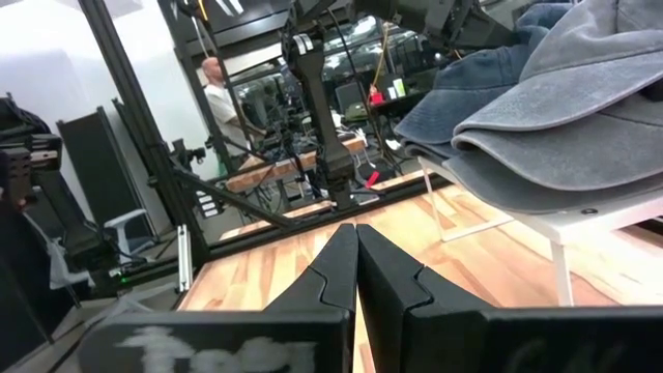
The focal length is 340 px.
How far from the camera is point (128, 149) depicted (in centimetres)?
337.3

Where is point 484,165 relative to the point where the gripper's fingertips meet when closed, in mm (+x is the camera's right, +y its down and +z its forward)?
(123, -37, 183)

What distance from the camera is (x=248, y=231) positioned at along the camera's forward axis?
0.88 metres

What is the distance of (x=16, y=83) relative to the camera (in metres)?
3.15

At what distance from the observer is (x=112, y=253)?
81.2 cm

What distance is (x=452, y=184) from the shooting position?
2.620 feet

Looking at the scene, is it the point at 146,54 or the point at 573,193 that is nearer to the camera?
the point at 573,193

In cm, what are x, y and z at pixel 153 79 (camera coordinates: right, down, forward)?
(-174.2, -106.1, 329.5)

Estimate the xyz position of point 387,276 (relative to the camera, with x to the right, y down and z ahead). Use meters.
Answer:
(0.012, 0.019, 0.073)

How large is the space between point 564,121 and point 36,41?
4410 millimetres

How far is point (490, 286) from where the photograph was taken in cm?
43.0

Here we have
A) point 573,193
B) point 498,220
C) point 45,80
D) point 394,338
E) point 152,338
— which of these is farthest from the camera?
point 45,80

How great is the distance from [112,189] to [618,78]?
12.781 feet

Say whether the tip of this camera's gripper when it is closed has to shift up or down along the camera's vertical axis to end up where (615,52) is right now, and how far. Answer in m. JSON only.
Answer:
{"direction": "up", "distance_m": 0.106}

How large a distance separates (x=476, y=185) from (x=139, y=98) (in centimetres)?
72.0

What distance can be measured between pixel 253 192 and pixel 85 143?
7.829 ft

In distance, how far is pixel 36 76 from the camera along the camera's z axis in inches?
126.28

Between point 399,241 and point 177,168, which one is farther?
point 177,168

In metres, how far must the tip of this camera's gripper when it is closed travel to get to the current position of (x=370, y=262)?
0.03

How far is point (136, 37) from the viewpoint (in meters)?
3.23

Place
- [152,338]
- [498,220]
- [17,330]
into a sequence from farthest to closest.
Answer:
[17,330], [498,220], [152,338]

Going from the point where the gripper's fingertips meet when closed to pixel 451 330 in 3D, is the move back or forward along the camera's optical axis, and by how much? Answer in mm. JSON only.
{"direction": "back", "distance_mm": 63}

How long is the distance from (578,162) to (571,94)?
0.05m

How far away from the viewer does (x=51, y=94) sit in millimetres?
3256

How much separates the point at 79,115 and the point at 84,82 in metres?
0.34

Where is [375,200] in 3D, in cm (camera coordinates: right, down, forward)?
(10.7, 3.2, 80.6)

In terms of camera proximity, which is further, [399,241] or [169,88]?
[169,88]
